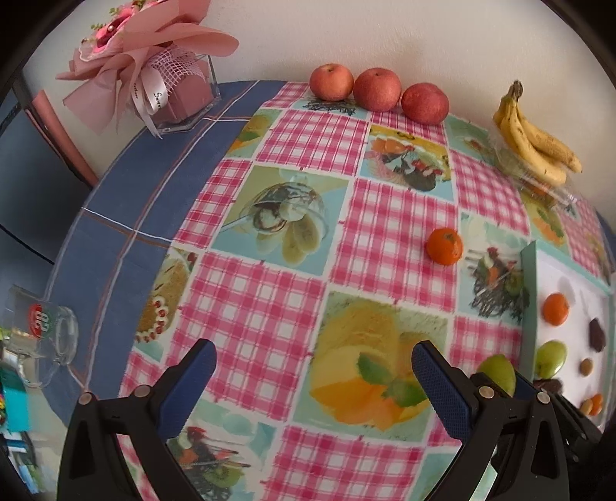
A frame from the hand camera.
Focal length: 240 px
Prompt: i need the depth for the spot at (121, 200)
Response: around 25.5 cm

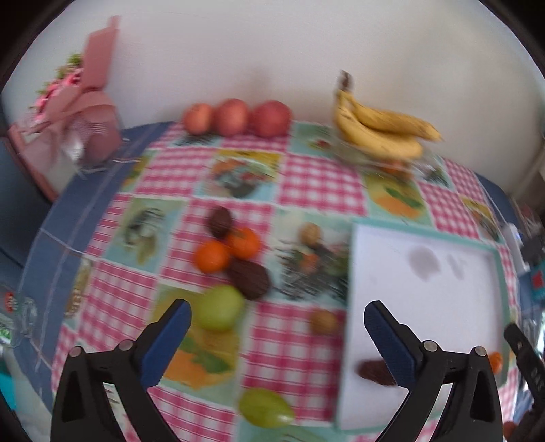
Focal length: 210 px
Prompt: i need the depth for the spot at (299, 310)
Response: around 20.6 cm

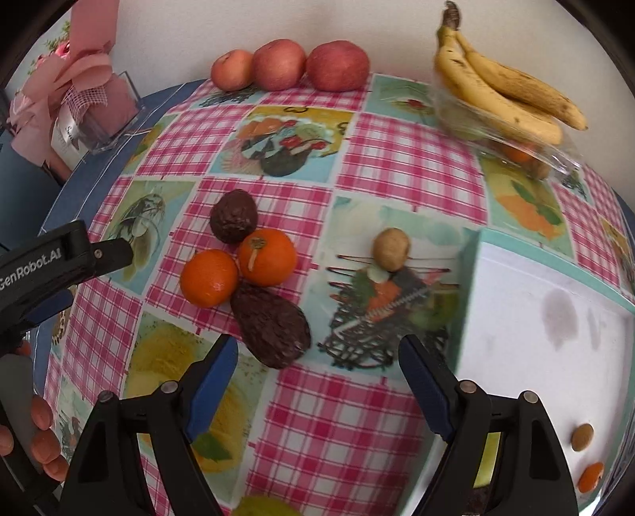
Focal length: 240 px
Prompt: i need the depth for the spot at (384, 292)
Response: around 14.8 cm

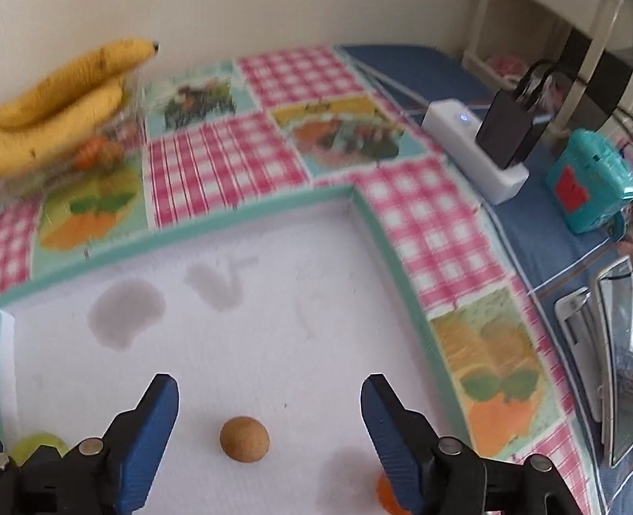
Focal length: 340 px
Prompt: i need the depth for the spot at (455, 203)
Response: around 26.4 cm

